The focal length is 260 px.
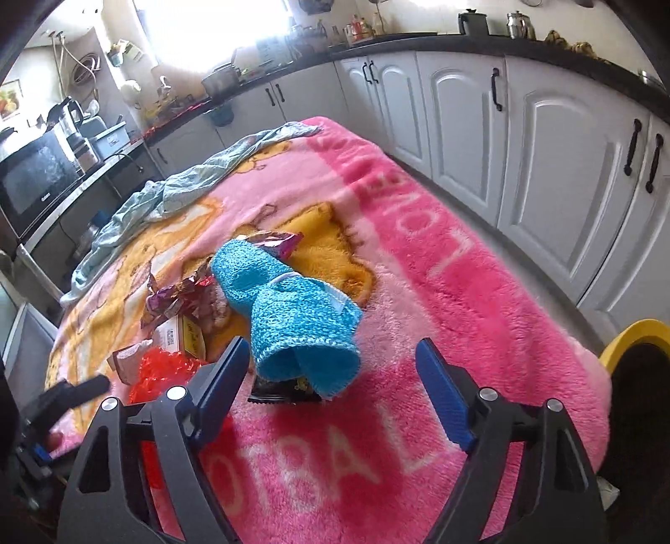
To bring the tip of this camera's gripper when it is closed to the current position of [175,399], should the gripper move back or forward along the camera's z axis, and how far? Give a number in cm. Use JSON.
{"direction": "back", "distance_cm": 6.4}

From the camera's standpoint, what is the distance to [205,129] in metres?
1.231

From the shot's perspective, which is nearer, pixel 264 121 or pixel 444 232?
pixel 444 232

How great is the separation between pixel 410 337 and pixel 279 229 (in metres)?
0.180

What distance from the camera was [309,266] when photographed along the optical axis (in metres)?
0.226

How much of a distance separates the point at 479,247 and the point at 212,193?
43.8 centimetres

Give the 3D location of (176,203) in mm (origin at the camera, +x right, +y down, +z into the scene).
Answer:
(-306, -141, 423)

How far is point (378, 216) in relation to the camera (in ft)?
0.802

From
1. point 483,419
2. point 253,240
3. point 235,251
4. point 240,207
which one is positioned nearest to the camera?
point 483,419

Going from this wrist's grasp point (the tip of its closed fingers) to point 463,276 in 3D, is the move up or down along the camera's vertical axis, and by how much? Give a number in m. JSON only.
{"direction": "up", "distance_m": 0.035}

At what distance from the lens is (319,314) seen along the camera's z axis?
0.130 metres

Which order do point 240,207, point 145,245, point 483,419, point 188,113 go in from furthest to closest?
point 188,113 → point 145,245 → point 240,207 → point 483,419

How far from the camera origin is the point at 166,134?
3.779 feet

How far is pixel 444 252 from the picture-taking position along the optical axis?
192 mm

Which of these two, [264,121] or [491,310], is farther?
[264,121]

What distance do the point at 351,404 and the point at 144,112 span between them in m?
2.282

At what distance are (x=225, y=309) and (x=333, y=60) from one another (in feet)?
5.477

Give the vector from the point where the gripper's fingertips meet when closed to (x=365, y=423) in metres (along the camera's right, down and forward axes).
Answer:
(0.018, 0.049, 0.001)

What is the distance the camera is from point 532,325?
126 millimetres

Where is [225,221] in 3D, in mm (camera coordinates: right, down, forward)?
(-145, -74, 322)

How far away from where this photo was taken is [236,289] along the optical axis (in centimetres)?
18.0

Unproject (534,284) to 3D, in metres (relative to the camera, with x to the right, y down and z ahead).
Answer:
(0.689, 0.031, 0.681)

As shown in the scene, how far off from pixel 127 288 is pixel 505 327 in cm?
46.7

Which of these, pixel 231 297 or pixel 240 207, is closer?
pixel 231 297

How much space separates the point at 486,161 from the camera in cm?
66.1

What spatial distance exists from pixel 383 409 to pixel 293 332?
0.073m

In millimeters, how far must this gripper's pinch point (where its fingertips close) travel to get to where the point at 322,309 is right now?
20
